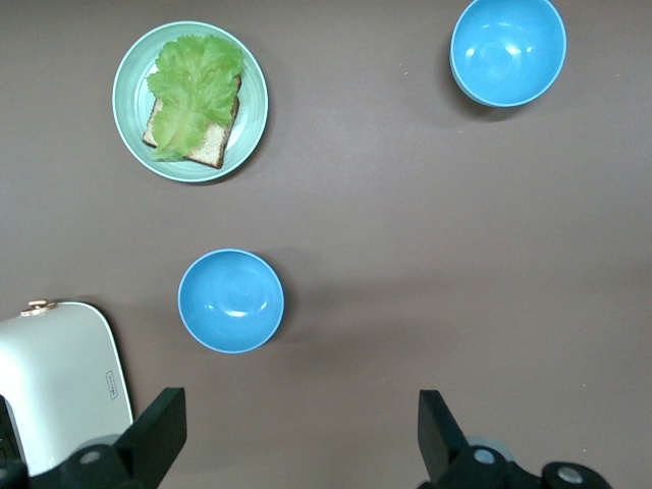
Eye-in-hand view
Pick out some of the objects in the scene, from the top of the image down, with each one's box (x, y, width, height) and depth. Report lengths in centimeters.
- blue bowl: [450, 0, 116, 107], 50.6 cm
- light green plate: [112, 21, 157, 161], 51.6 cm
- green lettuce leaf: [147, 36, 96, 123], 49.6 cm
- bread slice: [143, 76, 98, 93], 51.0 cm
- blue bowl: [178, 249, 106, 105], 53.7 cm
- white toaster: [0, 300, 132, 176], 43.4 cm

